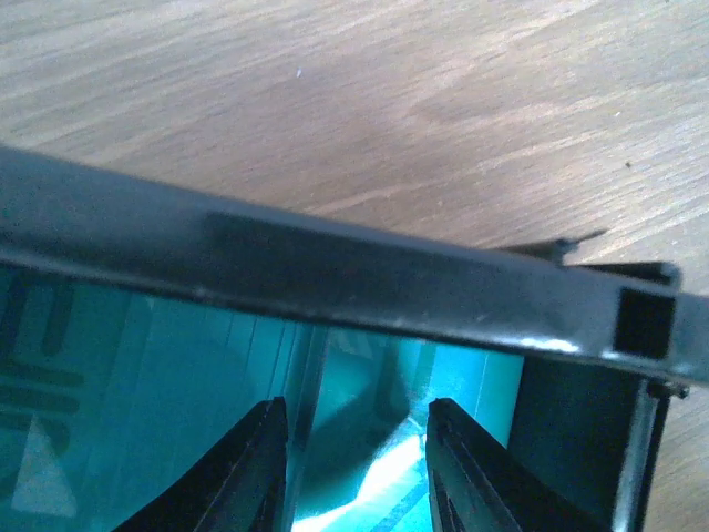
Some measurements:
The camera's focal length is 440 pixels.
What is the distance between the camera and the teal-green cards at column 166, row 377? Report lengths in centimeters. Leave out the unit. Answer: 11
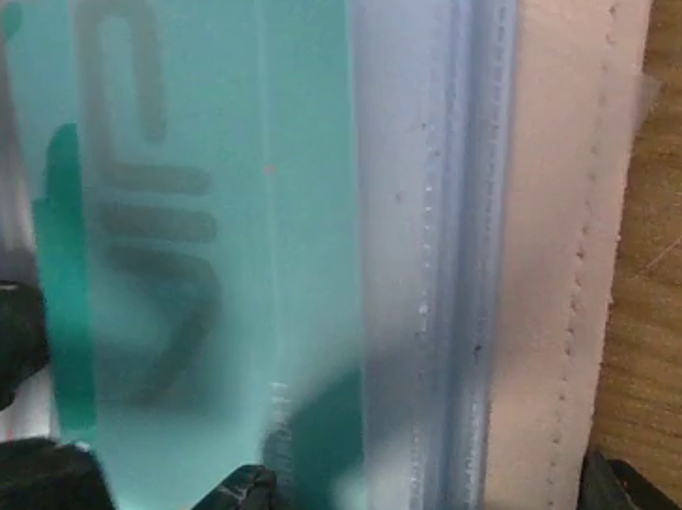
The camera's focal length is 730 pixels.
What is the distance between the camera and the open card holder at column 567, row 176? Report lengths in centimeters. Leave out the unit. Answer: 8
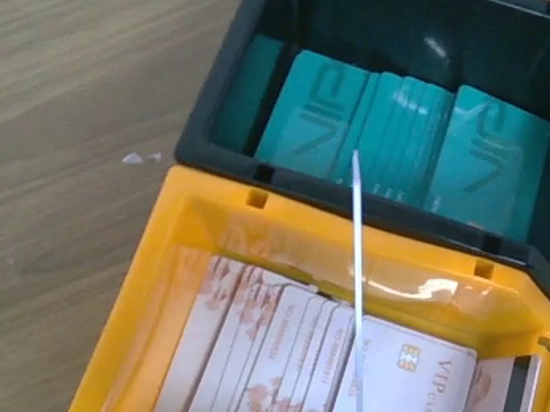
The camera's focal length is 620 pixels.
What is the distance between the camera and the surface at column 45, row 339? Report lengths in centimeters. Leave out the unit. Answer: 30
